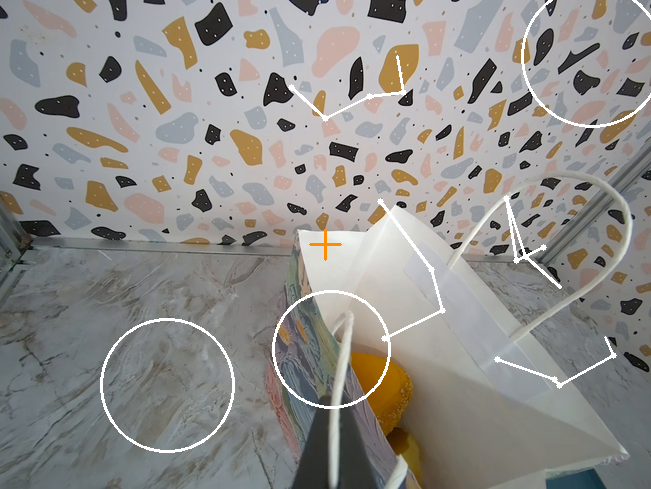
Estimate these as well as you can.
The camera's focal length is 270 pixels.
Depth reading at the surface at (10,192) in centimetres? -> 42.9 centimetres
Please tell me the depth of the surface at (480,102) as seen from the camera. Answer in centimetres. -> 47.1 centimetres
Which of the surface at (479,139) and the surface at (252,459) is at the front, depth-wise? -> the surface at (252,459)
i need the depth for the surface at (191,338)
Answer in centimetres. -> 40.1 centimetres
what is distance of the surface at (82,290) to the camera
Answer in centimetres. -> 41.8 centimetres
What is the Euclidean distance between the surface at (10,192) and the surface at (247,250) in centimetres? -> 35.5 centimetres
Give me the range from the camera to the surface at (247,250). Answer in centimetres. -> 55.3 centimetres
